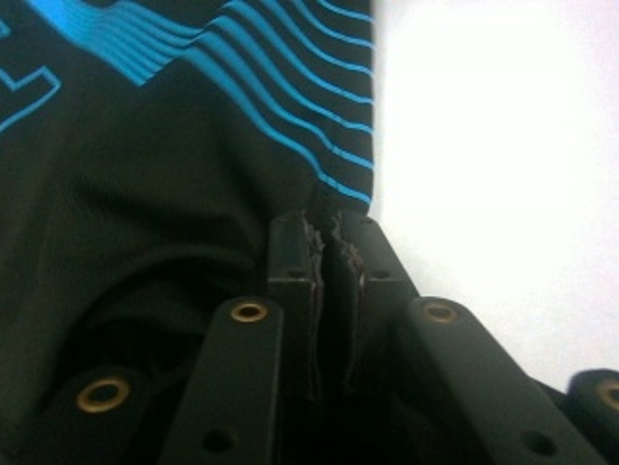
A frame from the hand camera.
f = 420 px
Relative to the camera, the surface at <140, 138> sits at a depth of 12.2 cm.
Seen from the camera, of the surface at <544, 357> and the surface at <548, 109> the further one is the surface at <548, 109>.
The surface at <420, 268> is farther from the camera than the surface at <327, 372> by 3.3 cm.
